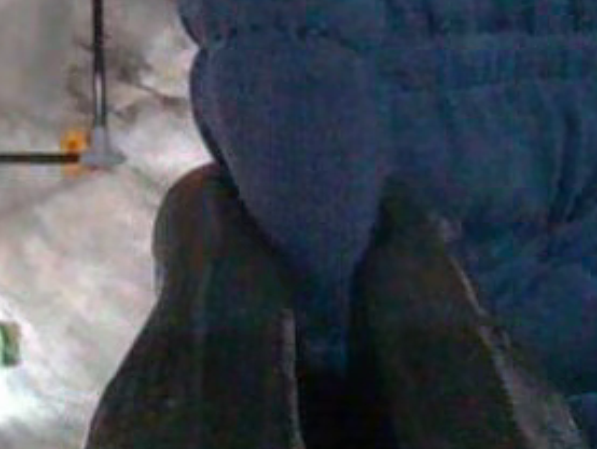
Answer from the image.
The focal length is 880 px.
Query: Compute the depth of point (x=531, y=225) in camera coordinates. In centimeters, please. No need to be exact.
Result: about 12cm
Query: Which is the far one, point (x=106, y=234) or point (x=470, y=180)?
Result: point (x=106, y=234)
Query: What is the direct line distance between point (x=531, y=225) and point (x=106, y=234)? In centimeters, please. No need to be exact.
Result: about 115cm
Query: What's the depth of point (x=54, y=348) in this frame? In centimeters, please. No need to be exact.
Result: about 131cm
Query: how about point (x=287, y=225), is it farther than 3cm from the camera
Result: yes
Query: Let me know the depth of point (x=158, y=61). In centimeters, please. No need to be exact.
Result: about 116cm
Query: Measure the straight-line distance from point (x=158, y=61) to point (x=287, y=225). In centimeters, please. No need to be exact.
Result: about 112cm
